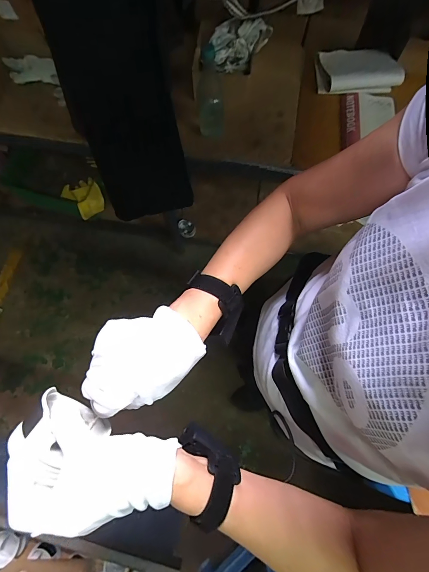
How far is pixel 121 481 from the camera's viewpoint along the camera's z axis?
258 mm

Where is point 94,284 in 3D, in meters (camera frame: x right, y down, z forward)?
(-0.579, -0.008, 1.419)

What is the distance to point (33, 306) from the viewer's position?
1372mm

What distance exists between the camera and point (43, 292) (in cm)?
138.1

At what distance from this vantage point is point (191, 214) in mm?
1283

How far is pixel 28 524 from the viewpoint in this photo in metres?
0.23

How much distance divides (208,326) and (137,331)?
77 mm

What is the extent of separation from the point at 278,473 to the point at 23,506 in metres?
1.15

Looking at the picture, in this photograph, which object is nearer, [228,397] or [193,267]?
[228,397]

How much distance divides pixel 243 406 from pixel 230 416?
0.07m

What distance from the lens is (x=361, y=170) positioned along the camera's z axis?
11.36 inches

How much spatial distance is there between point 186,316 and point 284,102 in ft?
2.60

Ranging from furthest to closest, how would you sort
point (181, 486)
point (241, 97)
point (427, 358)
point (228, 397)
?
1. point (228, 397)
2. point (241, 97)
3. point (181, 486)
4. point (427, 358)

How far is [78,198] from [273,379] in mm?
1210

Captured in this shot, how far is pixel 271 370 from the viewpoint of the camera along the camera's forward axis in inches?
16.73

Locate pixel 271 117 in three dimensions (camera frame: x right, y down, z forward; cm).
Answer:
(15.8, -46.9, 81.7)

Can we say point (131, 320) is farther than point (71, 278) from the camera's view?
No

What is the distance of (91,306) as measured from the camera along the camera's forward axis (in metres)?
1.39

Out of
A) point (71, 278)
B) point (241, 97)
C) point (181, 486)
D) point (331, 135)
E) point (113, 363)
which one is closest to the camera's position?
point (181, 486)

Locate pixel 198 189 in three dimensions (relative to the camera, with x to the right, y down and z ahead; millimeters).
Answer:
(-70, -414, 1258)

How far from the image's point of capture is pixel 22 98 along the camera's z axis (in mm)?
833

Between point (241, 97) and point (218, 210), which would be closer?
point (241, 97)

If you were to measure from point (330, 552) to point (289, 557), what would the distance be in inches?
1.54
